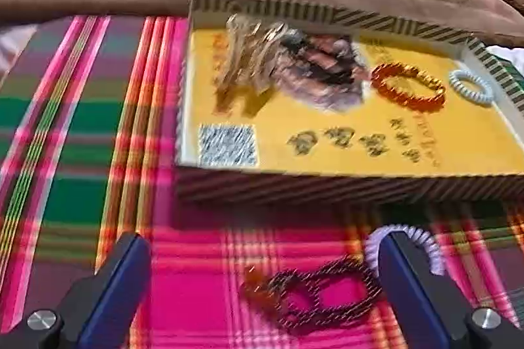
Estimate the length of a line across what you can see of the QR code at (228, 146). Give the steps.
Physical span: about 3.9 cm
Edge pixels: (199, 146), (256, 146)
Span in pixels = 256 - 199 = 57 px
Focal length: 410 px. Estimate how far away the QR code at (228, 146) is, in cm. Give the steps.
Distance from the camera = focal length * physical span / span in pixels = 410 * 3.9 / 57 = 28.1 cm
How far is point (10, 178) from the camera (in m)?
0.22
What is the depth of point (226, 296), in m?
0.20
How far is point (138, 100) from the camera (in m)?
0.30
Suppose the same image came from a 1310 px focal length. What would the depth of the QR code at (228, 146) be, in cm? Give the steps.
Distance from the camera = focal length * physical span / span in pixels = 1310 * 3.9 / 57 = 89.6 cm
